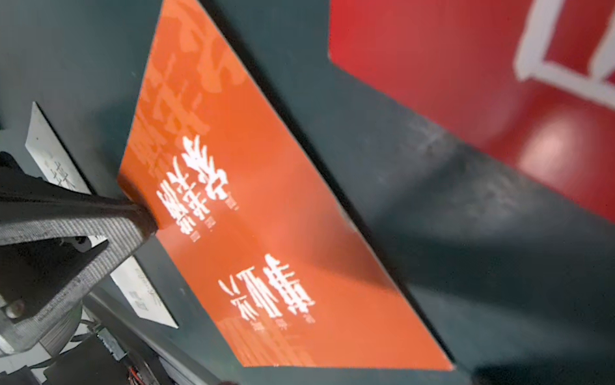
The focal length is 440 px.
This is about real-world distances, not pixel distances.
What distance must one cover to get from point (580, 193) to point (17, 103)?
296 millimetres

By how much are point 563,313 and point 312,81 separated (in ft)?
0.192

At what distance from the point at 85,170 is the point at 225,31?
17.2cm

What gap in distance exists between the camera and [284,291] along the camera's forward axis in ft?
0.459

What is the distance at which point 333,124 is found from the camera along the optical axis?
87 millimetres

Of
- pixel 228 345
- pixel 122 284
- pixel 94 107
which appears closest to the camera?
pixel 94 107

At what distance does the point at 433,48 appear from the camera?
0.060 meters

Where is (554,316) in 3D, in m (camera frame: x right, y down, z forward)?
(0.043, 0.020, 0.073)

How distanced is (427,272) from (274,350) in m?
0.100

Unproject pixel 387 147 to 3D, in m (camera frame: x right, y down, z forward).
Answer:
(0.015, -0.008, 0.080)

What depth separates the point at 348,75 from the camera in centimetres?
7.7

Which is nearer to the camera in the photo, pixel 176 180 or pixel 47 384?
pixel 176 180

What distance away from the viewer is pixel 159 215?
0.618ft

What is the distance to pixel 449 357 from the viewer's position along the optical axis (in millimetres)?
100

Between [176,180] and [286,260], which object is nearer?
[286,260]

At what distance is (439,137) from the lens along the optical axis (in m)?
0.070

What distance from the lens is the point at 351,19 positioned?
0.067 metres

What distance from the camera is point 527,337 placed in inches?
3.15

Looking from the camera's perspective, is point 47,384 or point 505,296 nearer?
point 505,296

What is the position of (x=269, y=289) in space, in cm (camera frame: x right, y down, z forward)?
(-1.2, 2.9, 14.7)

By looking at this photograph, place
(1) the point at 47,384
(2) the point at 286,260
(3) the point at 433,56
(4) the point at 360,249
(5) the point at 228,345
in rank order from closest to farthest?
(3) the point at 433,56 < (4) the point at 360,249 < (2) the point at 286,260 < (5) the point at 228,345 < (1) the point at 47,384

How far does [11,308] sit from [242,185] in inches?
5.24

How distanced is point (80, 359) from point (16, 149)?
19.8 centimetres
